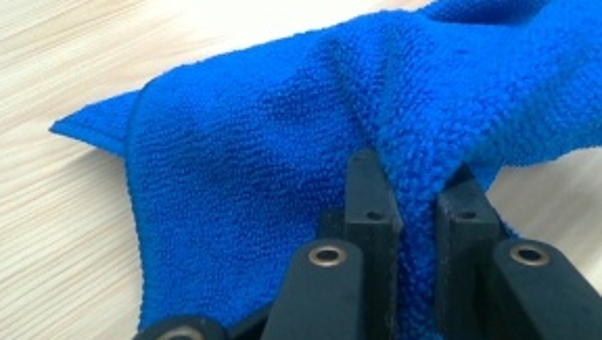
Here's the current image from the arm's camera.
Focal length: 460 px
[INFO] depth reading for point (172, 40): 21.1 cm
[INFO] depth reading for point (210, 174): 12.7 cm
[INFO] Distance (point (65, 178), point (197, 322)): 13.0 cm
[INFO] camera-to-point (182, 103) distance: 12.9 cm
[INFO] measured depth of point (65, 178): 17.3 cm
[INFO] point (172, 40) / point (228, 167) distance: 11.1 cm
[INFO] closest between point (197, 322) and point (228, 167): point (197, 322)
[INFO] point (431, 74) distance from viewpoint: 9.8 cm
